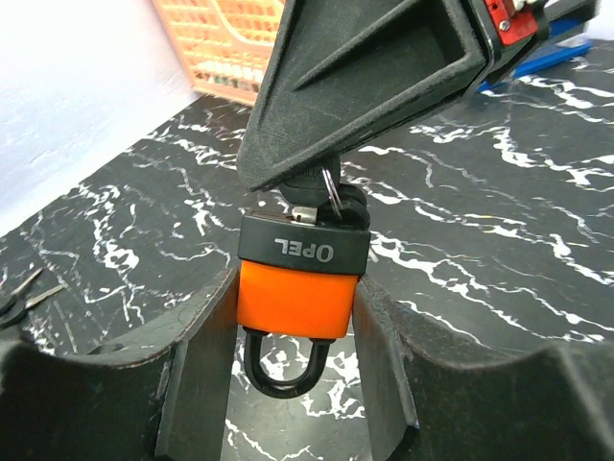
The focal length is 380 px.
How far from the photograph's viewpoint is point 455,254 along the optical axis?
29.0cm

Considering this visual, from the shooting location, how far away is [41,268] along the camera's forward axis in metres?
0.39

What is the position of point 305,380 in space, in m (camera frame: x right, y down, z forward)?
(0.002, 0.057, 0.145)

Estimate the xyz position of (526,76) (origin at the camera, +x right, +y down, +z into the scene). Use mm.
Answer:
(259, -179, 425)

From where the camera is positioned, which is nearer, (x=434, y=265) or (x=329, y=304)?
(x=329, y=304)

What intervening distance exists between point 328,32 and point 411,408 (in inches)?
4.18

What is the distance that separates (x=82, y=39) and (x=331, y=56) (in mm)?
470

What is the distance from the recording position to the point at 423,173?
35.6 centimetres

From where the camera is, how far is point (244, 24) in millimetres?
536

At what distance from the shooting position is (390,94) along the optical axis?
0.11 m

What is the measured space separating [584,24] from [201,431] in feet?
1.79

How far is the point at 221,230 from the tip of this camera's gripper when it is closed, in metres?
0.23

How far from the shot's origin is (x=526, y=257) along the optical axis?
0.28 metres

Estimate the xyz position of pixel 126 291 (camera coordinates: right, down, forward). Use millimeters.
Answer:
(-157, 53, 339)

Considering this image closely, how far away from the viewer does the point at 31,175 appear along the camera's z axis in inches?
17.93

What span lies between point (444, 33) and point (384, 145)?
303 millimetres

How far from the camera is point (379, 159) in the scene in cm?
38.3

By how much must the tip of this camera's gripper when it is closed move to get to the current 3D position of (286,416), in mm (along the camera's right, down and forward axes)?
(-7, 98, 89)

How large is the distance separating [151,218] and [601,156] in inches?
16.97

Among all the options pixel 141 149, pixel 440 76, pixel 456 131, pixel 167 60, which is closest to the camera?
pixel 440 76

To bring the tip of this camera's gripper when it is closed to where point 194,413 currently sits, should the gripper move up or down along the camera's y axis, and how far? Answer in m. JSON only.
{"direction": "down", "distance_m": 0.023}

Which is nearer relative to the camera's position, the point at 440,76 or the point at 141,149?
the point at 440,76

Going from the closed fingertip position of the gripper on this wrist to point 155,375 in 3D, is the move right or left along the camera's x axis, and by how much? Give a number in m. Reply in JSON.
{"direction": "left", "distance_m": 0.023}

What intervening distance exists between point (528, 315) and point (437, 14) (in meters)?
0.22

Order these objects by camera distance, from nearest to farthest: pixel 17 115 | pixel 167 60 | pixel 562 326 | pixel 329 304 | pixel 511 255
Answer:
pixel 329 304 → pixel 562 326 → pixel 511 255 → pixel 17 115 → pixel 167 60

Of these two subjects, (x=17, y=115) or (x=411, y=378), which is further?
(x=17, y=115)

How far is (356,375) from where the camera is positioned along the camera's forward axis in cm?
24.6
